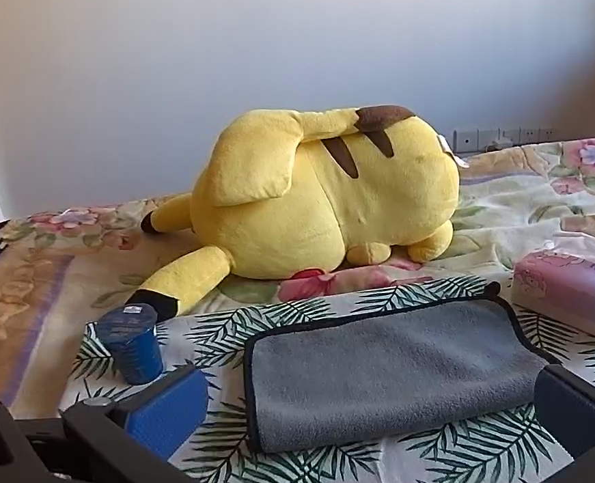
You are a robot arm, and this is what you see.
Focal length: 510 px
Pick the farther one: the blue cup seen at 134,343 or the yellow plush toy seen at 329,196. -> The yellow plush toy.
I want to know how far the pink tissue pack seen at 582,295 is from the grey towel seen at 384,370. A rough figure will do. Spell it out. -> Twenty-three centimetres.
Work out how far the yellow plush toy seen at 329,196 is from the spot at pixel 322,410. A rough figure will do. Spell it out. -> Thirty-three centimetres.
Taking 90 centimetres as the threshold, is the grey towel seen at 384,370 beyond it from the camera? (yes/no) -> No.
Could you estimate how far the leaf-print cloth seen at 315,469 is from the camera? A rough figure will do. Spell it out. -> Thirty-eight centimetres.
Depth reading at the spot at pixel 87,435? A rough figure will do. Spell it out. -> Eight centimetres.
